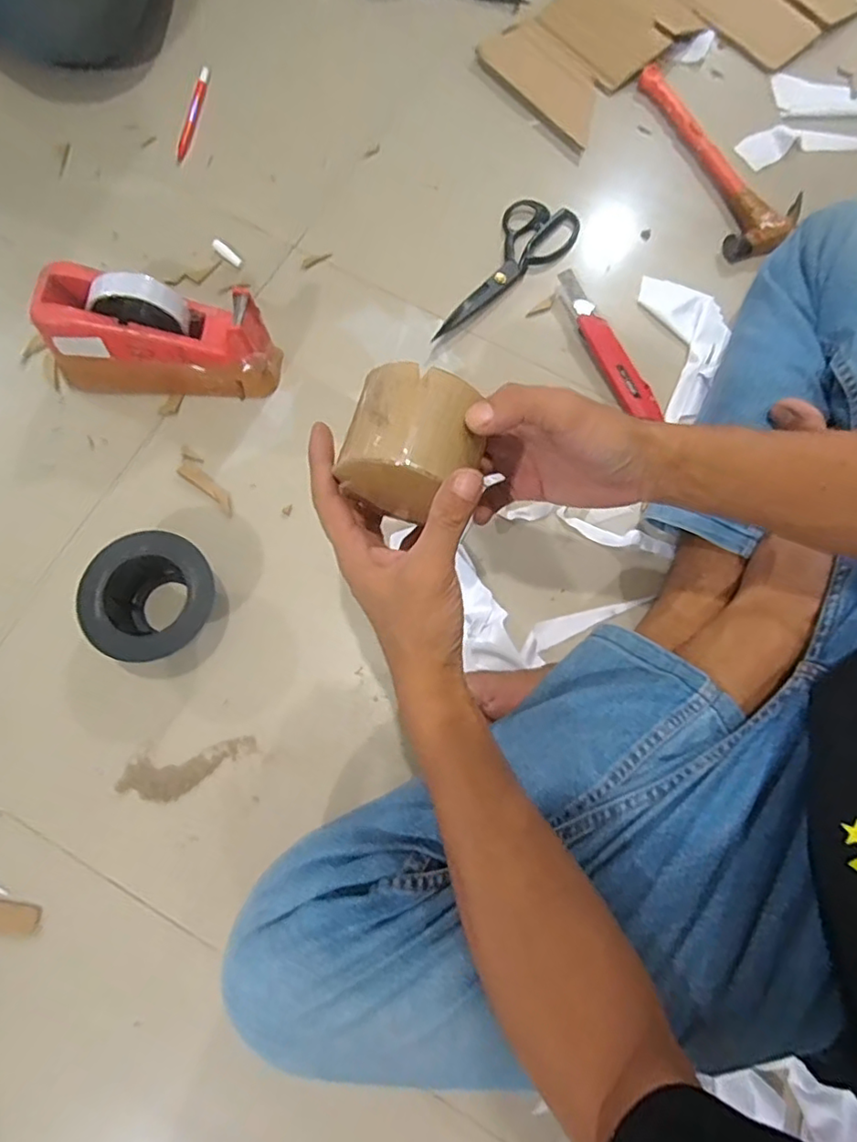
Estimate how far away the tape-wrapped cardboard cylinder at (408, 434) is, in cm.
37.1
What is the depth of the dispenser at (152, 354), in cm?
55.1
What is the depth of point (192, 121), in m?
0.684
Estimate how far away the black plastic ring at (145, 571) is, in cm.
51.8
